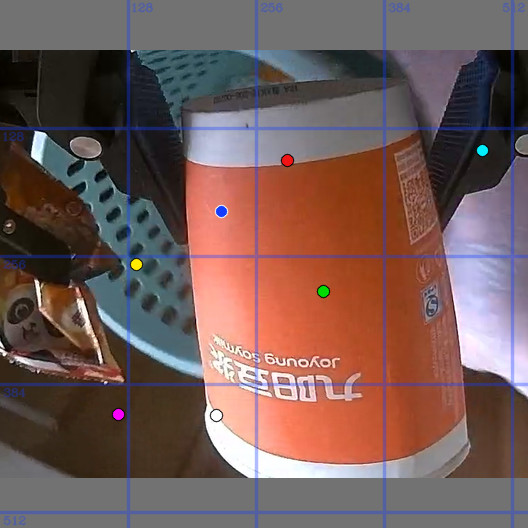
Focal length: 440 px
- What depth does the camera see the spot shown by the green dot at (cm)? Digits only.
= 8.4
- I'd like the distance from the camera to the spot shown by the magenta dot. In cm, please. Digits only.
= 37.2
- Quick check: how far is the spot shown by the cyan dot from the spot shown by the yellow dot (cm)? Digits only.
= 34.4
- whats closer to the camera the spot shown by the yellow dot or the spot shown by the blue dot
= spot shown by the blue dot
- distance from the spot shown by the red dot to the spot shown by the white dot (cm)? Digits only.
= 6.7
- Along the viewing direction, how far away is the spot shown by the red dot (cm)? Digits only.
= 8.2
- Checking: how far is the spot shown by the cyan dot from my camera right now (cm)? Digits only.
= 7.9
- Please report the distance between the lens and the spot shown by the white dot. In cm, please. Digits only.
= 10.9
